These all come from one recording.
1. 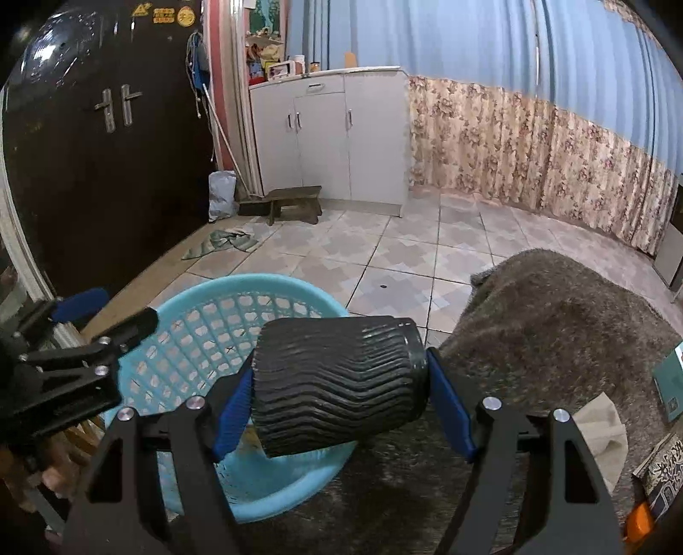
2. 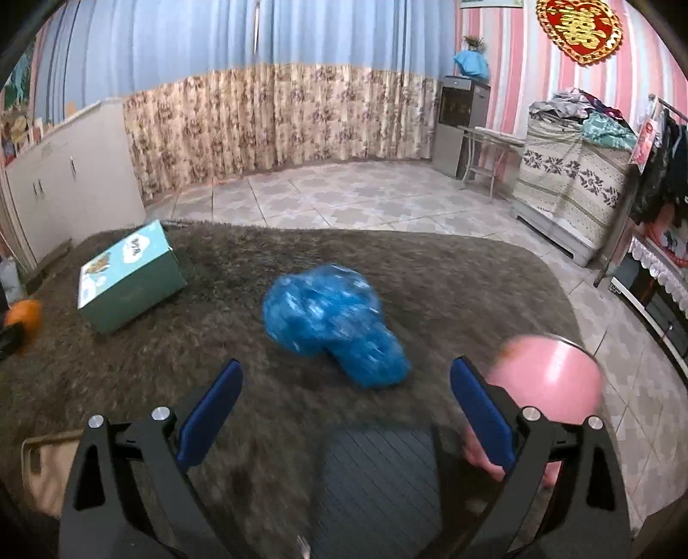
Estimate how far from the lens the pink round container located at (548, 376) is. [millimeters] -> 96
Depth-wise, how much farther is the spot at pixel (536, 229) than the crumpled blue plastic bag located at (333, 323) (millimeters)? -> 1341
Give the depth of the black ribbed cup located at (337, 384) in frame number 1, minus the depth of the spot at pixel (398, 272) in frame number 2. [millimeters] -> -146
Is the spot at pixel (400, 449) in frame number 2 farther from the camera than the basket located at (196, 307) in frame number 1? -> no
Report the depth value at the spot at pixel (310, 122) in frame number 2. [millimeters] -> 1943
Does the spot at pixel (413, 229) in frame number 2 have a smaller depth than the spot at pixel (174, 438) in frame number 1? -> no
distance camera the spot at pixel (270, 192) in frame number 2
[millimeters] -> 1727
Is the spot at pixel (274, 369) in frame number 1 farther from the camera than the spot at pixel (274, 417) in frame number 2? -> no
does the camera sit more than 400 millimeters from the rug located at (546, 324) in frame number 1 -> no
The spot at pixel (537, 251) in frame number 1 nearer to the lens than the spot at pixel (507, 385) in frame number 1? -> no
